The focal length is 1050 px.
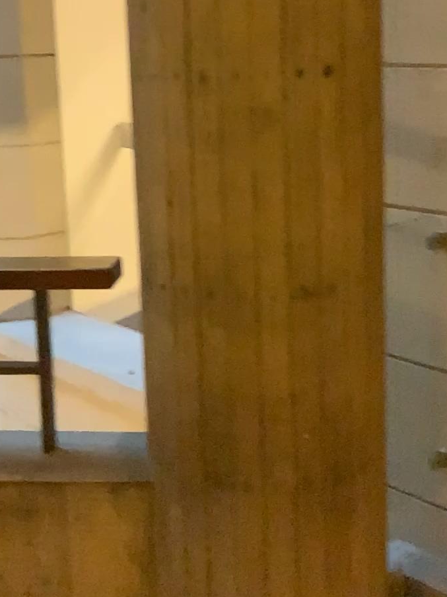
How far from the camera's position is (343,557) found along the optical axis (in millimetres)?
2267

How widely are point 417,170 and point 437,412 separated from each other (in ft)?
2.20

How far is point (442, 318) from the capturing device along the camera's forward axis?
9.34 feet

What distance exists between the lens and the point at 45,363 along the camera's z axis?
2767 mm

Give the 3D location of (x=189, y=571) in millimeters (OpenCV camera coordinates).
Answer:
(-71, 563, 2277)

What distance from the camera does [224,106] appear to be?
195cm

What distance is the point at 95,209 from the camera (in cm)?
477

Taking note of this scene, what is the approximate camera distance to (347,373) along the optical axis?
84.9 inches

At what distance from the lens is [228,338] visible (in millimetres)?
2085

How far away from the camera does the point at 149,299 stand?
7.06ft

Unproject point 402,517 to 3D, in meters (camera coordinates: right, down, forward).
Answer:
(0.50, 0.61, 3.05)

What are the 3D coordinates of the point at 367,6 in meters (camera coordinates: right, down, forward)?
(0.28, -0.57, 2.00)

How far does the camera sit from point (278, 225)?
6.58 ft
